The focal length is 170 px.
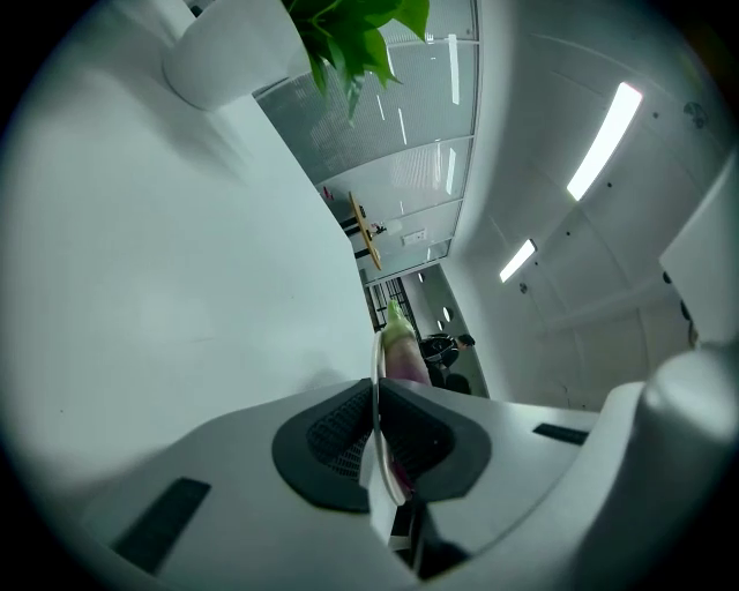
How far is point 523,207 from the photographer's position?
6.370 ft

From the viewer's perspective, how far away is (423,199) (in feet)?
7.387

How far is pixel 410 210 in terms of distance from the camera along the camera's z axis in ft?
7.929

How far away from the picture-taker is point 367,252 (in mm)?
1977

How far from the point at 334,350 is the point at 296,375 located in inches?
3.05

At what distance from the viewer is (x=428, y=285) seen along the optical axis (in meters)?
4.123

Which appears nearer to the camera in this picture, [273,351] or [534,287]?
[273,351]

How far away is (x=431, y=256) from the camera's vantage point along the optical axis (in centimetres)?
378.7

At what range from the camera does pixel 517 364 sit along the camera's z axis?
2.946 meters

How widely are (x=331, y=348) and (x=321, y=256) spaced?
0.141 m

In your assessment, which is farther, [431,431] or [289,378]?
[289,378]

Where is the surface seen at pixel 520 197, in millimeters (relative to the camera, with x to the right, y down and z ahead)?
(2189, -1445, 1921)

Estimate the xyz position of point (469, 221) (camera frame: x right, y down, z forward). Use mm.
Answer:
(1819, -1394, 2884)

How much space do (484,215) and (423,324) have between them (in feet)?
8.831

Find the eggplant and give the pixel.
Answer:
(403, 352)

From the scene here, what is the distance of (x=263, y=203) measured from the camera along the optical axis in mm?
147

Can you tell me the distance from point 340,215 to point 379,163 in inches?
32.63

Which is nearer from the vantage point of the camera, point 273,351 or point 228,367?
point 228,367
